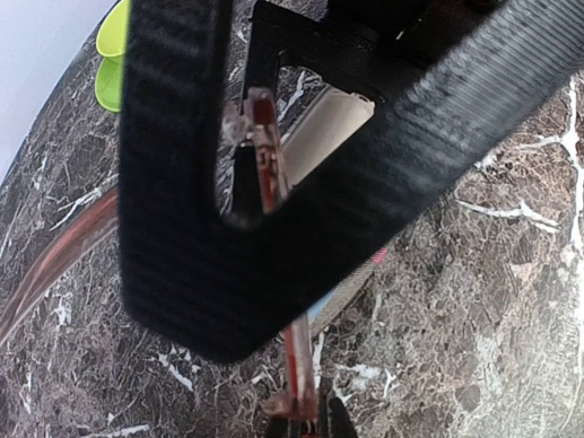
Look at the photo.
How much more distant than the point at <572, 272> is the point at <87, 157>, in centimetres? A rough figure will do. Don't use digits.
Seventeen centimetres.

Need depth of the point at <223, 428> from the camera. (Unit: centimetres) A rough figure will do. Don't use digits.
Twenty-four centimetres.

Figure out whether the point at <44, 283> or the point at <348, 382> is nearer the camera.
The point at <348, 382>.

